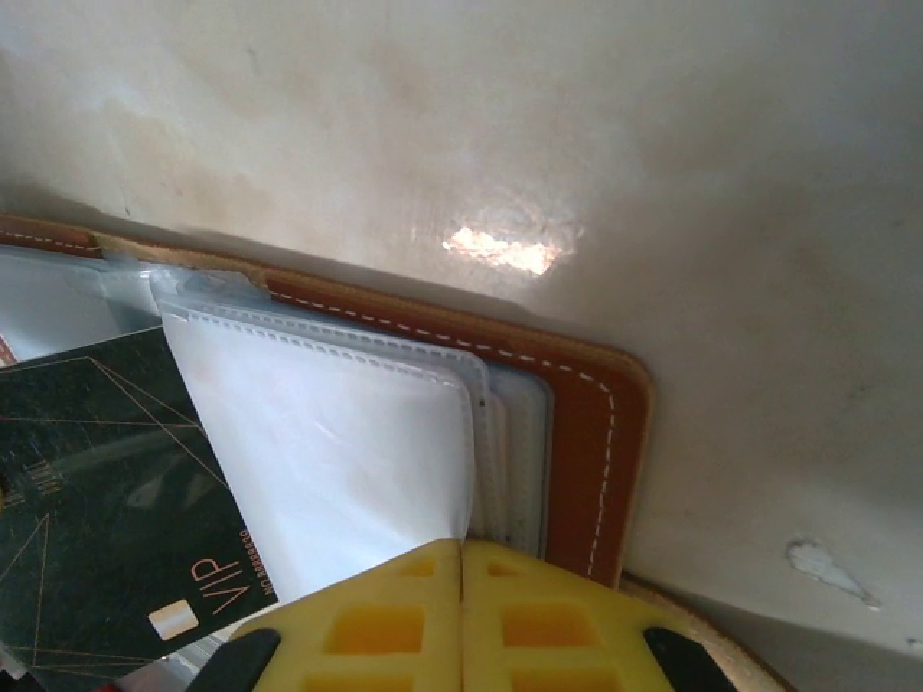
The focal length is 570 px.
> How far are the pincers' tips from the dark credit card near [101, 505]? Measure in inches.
2.6 in.
